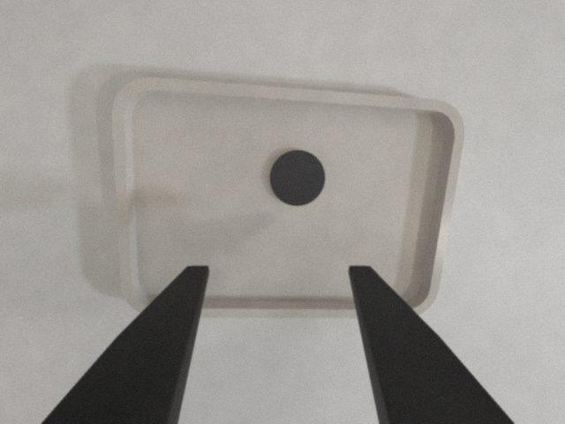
How long would a straight line from the tray @ [260, 240] to the spot at [457, 124] be?
10 centimeters
How long would a straight line from the spot at [50, 276] to the coin @ [297, 177] be?
12 centimeters
How long would a straight line from the spot at [202, 10] to the spot at [211, 382] be?
17 centimeters
How long would a straight line from the spot at [472, 317] to the spot at [29, 159] be?
23 centimeters
